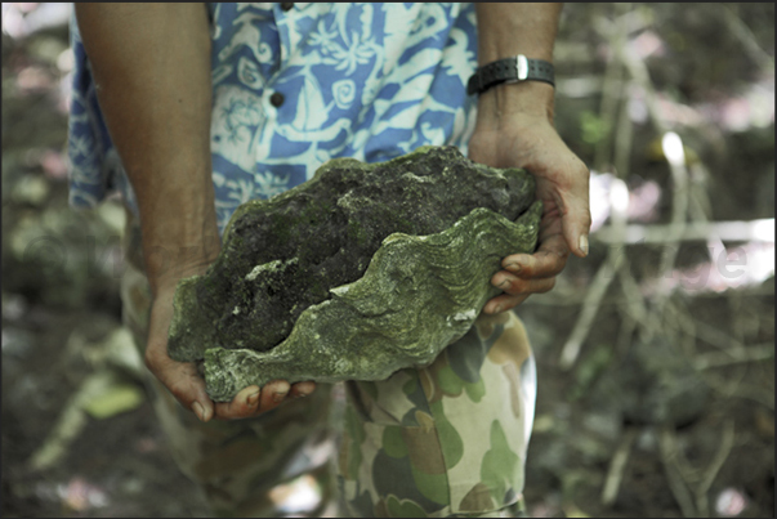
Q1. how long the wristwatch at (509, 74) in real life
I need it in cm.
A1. It's about 6.3 cm long.

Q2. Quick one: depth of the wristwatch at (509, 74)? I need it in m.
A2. Depth: 0.762 m.

